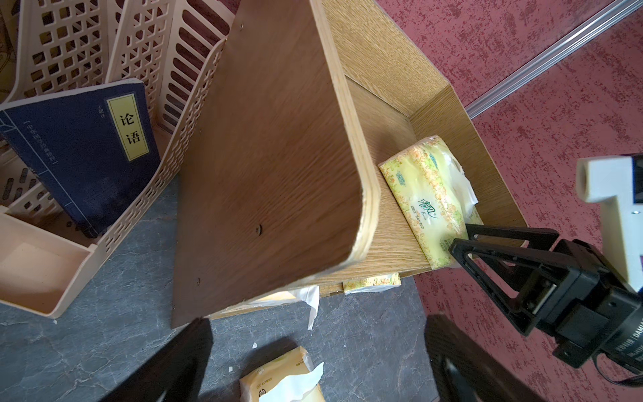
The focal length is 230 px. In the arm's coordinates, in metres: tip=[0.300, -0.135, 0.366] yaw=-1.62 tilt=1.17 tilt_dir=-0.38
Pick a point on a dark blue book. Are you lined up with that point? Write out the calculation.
Dark blue book: pixel (80, 150)
Spot straight below the gripper: (170, 351)
Offset right in the picture ≈ -0.171 m
Offset up in the picture ≈ 0.185 m
Picture right, in the arm's axes = (cos(yaw), sin(yaw)) = (cos(-1.62), sin(-1.62)) = (-0.049, -0.999)
Picture up, in the arm's axes = (-sin(yaw), cos(yaw)) = (0.999, -0.049)
Move = offset right × picture right + offset up × picture up = -0.171 × (-0.049, -0.999) + 0.185 × (0.999, -0.049) = (0.193, 0.162) m
Target = tip + move = (0.300, -0.135) + (0.193, 0.162) = (0.493, 0.027) m
Length of the move = √(0.193² + 0.162²) = 0.252 m
Lined up (within 0.02 m)? 0.252 ≥ 0.02, so no
